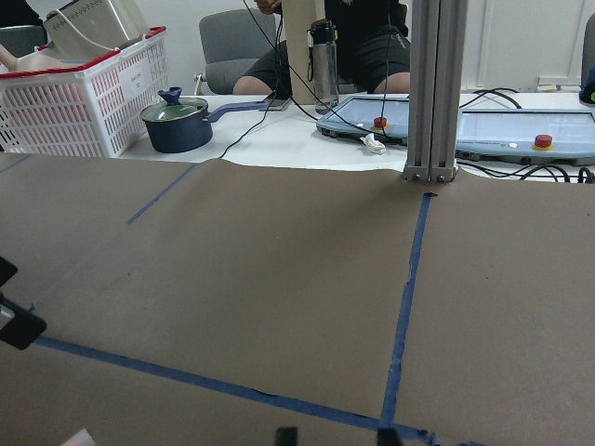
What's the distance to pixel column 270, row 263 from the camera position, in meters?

0.503 m

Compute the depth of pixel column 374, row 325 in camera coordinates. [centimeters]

40.6 cm

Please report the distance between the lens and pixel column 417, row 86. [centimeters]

53.9 cm

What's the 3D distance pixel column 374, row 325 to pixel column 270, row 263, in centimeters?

15.1 cm

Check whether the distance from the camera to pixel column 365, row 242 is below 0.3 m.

no

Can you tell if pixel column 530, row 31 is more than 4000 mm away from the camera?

no

